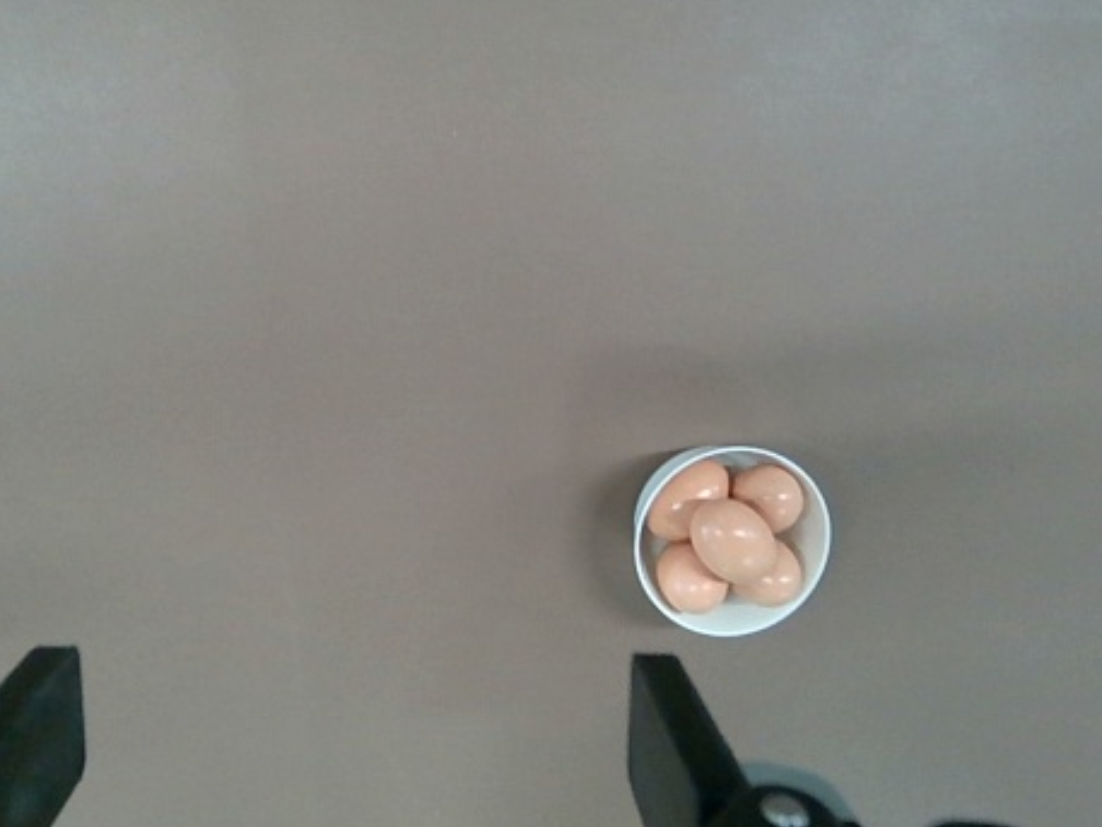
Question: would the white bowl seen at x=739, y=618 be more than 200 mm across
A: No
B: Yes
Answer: A

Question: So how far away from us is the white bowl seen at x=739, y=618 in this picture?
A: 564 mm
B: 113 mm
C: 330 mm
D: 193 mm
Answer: A

